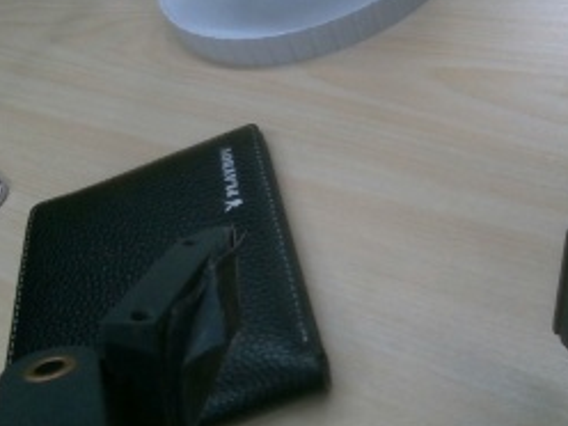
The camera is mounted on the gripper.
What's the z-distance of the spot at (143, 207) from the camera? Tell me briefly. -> Roughly 19.4 centimeters.
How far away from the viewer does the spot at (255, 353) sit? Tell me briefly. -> It's 14.4 centimeters away.
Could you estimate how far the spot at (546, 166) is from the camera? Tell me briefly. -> It's roughly 16.1 centimeters from the lens.
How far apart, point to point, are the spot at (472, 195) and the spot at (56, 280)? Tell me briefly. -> About 14.9 centimeters, straight-line.
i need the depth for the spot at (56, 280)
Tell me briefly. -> 18.7 centimeters from the camera.
